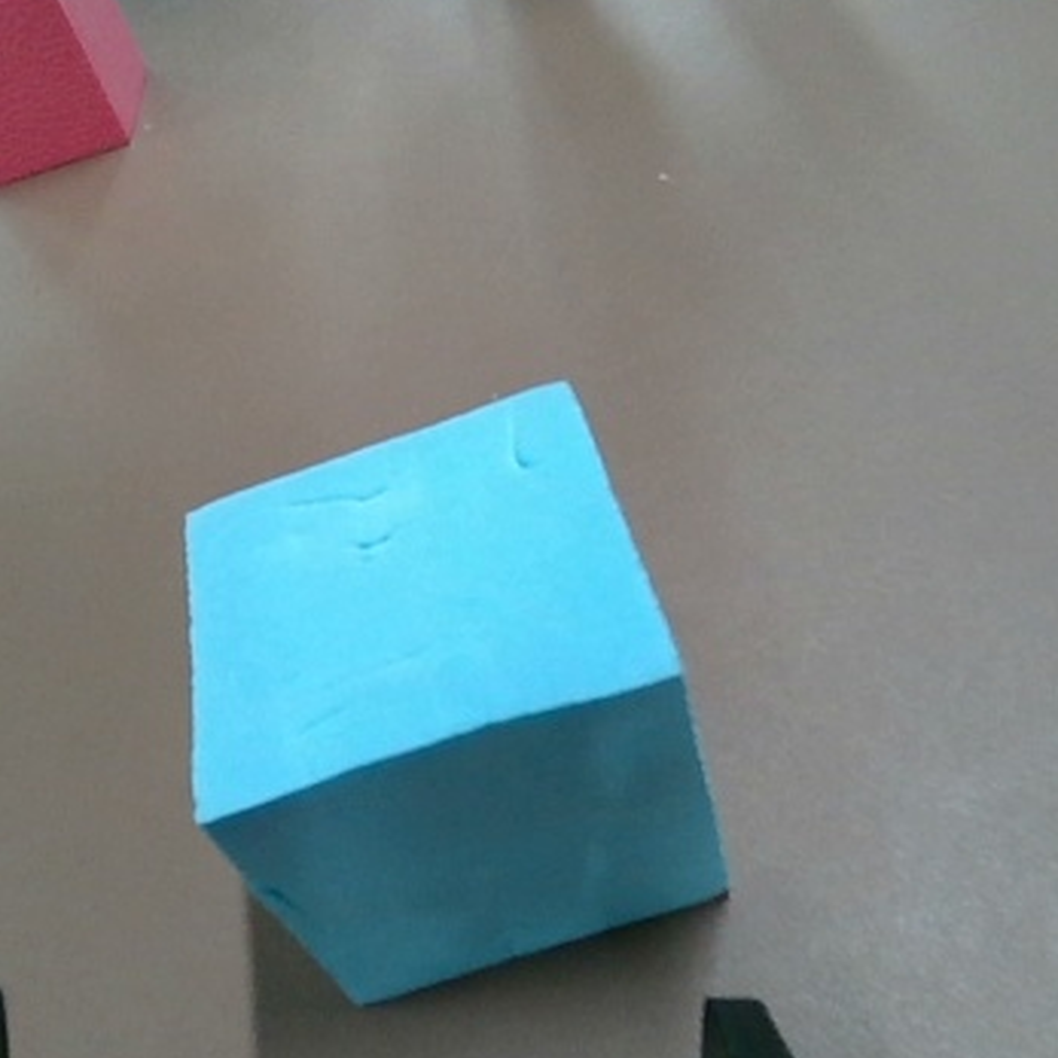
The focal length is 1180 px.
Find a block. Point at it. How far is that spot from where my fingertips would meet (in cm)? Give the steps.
Where the fingertips would meet: at (366, 1022), depth ≈ 16.4 cm
Block: at (446, 757), depth ≈ 14.8 cm
Ahead = object depth − fingertip depth = 14.8 − 16.4 = -1.6 cm
Right of the fingertips ≈ 1.1 cm
Down from the fingertips ≈ -3.9 cm
Straight-line distance = √(ahead² + right² + down²) = √((-1.6)² + 1.1² + (-3.9)²) = 4.4 cm
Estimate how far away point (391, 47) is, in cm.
40.5
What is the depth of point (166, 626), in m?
0.258
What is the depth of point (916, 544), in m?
0.216
